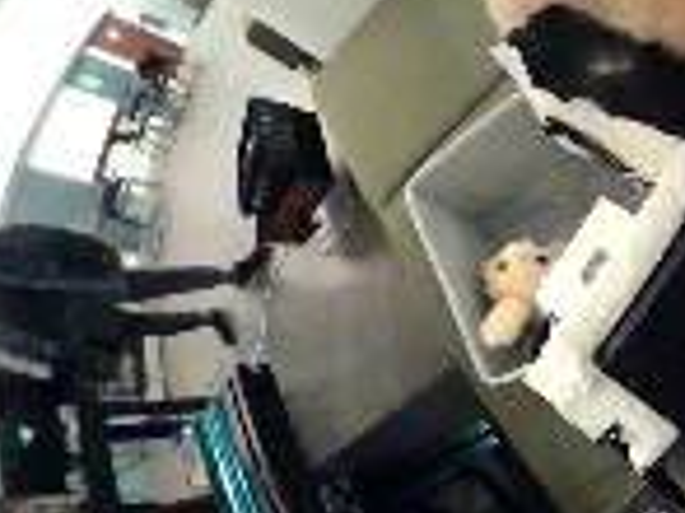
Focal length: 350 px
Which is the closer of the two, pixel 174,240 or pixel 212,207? pixel 212,207
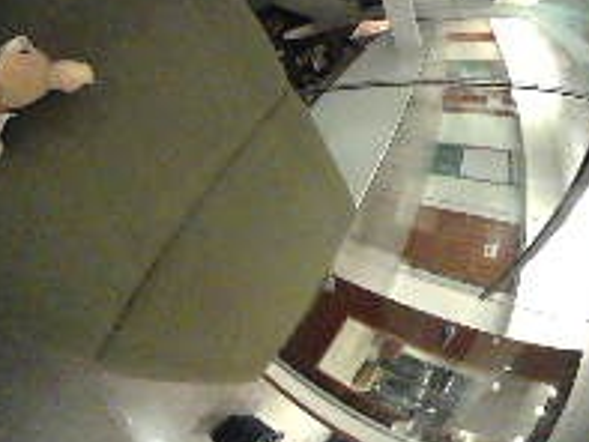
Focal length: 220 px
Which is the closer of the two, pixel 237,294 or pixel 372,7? pixel 237,294
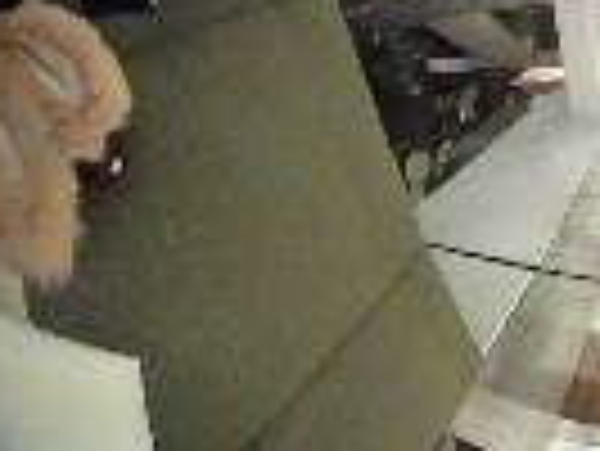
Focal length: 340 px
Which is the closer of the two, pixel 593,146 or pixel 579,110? pixel 593,146
